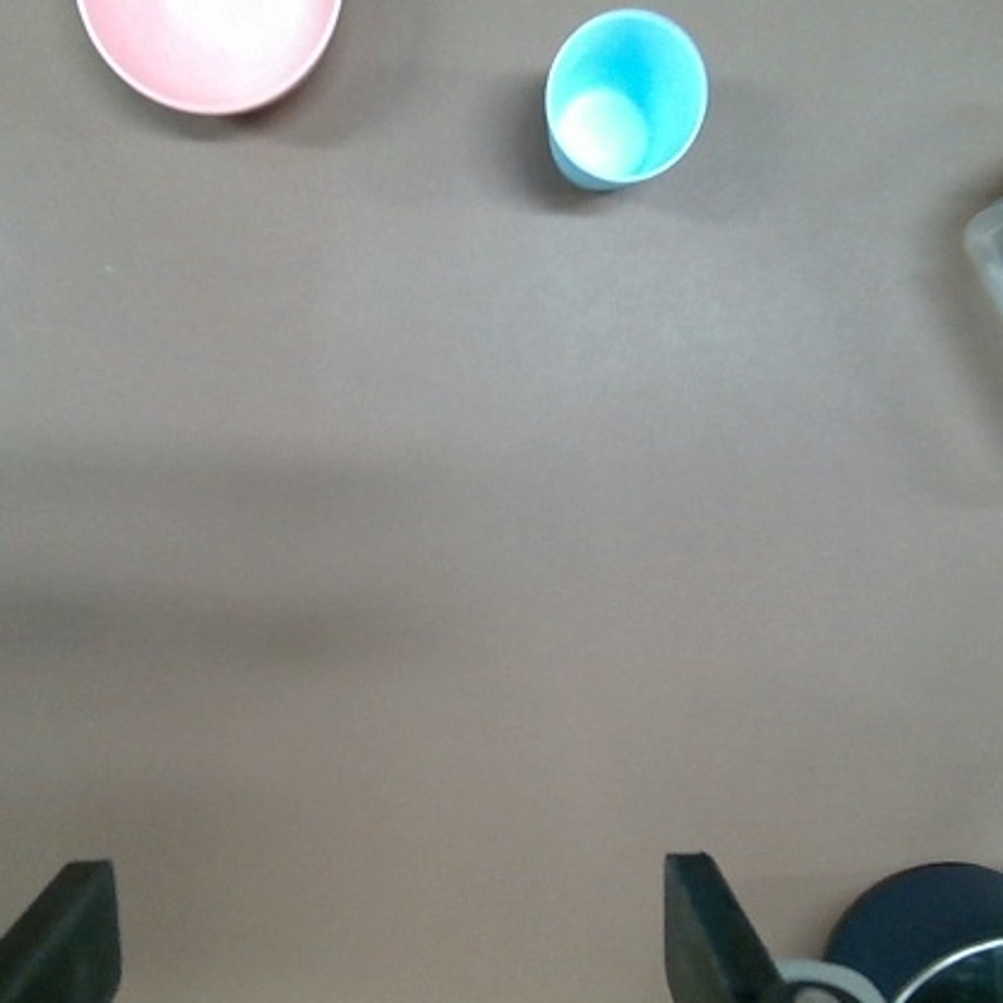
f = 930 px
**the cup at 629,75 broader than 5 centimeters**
Yes

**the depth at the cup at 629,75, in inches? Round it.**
It's about 19 inches away.

